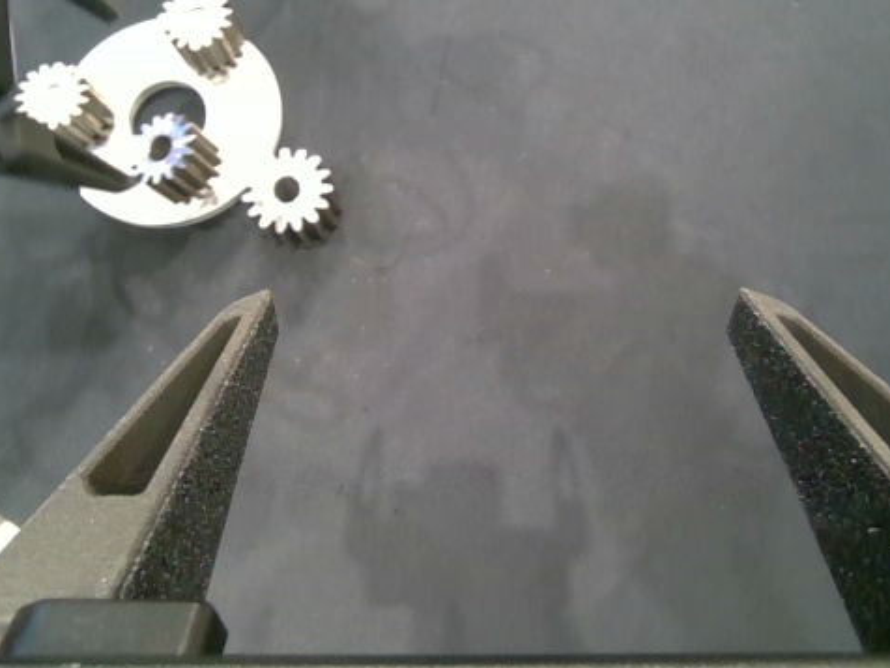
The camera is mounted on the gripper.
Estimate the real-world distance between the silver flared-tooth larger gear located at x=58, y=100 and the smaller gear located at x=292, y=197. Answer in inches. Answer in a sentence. Measured in 3D, the distance from the silver flared-tooth larger gear located at x=58, y=100 to the smaller gear located at x=292, y=197 is 5.5 inches.
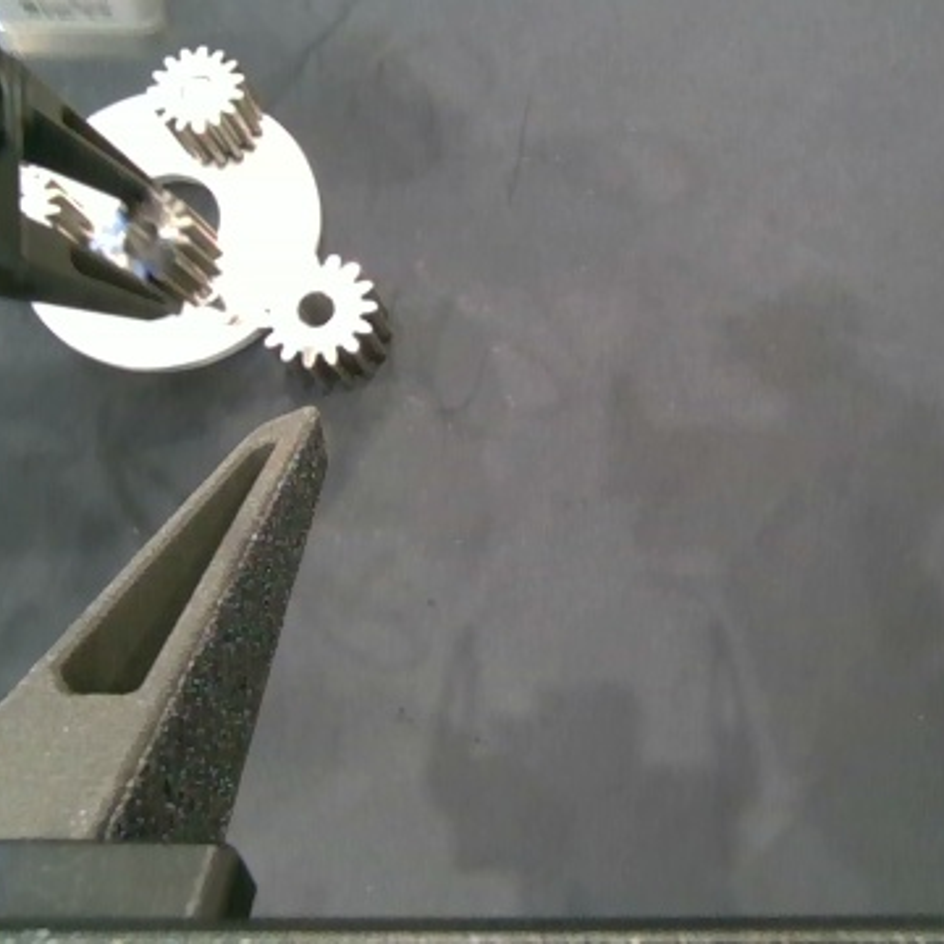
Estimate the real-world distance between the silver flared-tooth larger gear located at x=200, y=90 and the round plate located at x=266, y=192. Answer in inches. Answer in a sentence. Measured in 3D, the distance from the silver flared-tooth larger gear located at x=200, y=90 to the round plate located at x=266, y=192 is 1.9 inches.
